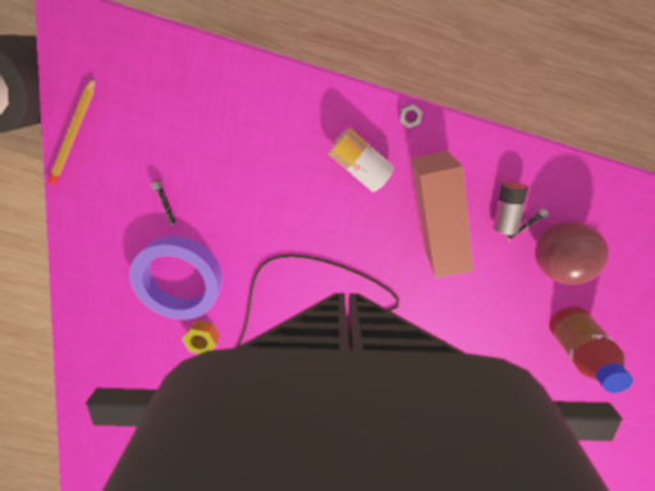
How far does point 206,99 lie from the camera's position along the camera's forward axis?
1.284ft

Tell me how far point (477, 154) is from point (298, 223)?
0.205 meters

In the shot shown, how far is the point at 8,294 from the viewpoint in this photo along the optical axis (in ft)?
5.458

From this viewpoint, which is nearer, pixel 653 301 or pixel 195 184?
pixel 195 184

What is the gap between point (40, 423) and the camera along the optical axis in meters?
2.035

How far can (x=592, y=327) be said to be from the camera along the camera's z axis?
44.6 centimetres

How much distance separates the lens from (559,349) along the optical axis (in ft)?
1.689

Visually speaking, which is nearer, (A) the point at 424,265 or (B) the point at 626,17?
(A) the point at 424,265

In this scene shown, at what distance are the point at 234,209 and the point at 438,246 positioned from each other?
22.6 cm

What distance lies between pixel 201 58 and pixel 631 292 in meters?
0.548

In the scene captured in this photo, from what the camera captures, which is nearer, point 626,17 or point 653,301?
point 653,301

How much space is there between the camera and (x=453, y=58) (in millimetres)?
1185

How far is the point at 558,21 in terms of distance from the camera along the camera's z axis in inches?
44.50

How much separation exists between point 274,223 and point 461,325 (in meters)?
0.271

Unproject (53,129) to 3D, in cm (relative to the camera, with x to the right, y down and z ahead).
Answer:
(-28.9, -12.2, 41.2)

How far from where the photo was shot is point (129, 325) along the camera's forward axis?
52.8 centimetres

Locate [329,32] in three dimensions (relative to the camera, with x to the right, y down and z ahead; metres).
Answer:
(0.006, -0.635, 1.169)

